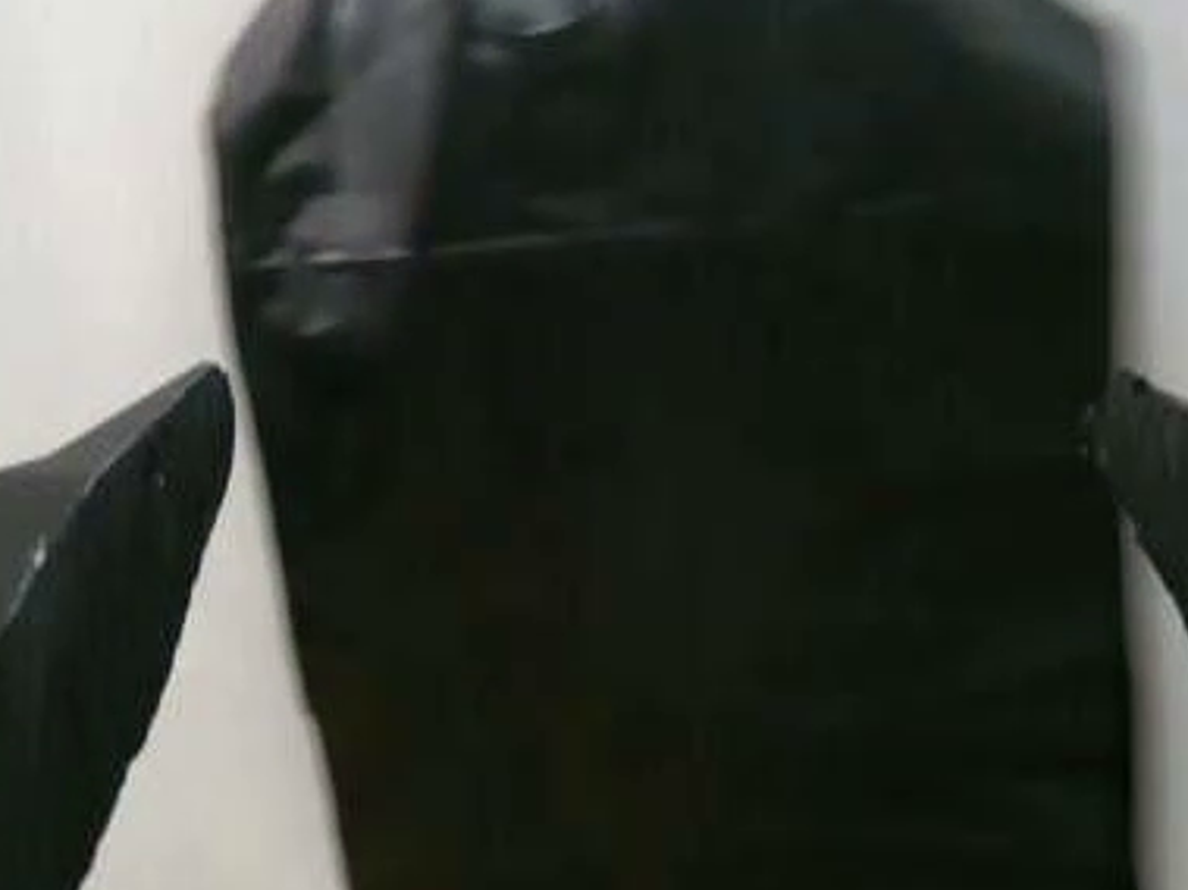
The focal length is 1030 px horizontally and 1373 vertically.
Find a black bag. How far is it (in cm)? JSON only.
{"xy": [669, 183], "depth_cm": 31.0}
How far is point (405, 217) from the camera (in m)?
0.35
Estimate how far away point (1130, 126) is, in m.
0.32
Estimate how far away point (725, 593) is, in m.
0.35
